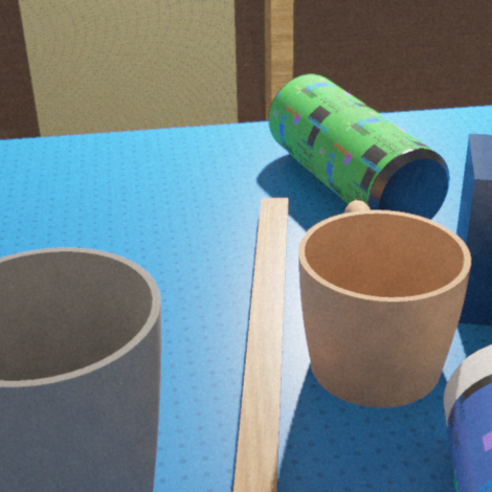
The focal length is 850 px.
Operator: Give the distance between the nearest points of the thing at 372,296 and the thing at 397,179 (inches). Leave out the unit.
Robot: 1.3
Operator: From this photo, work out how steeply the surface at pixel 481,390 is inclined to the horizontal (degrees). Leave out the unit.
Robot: 43
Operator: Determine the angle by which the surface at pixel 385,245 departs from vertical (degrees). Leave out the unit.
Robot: 4
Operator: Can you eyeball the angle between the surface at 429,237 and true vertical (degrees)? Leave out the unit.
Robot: 1
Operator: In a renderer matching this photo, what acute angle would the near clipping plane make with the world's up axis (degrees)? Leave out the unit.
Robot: 31
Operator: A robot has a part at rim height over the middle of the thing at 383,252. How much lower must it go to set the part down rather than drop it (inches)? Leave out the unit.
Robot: 2.2
